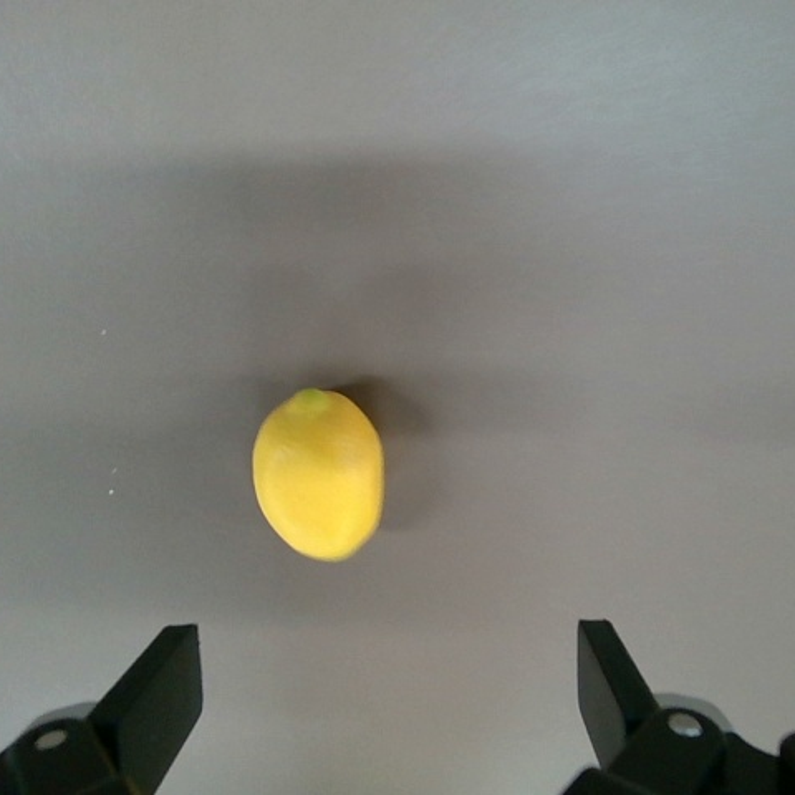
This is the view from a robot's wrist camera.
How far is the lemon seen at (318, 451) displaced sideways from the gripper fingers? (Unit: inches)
Just about 1.6 in to the left.

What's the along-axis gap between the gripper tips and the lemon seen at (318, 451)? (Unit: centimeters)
About 14.3 cm, forward only.

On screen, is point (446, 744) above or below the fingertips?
In the 2D image, point (446, 744) is below the fingertips.

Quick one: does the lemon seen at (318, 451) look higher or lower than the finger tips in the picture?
In the picture, the lemon seen at (318, 451) appears higher than the finger tips.

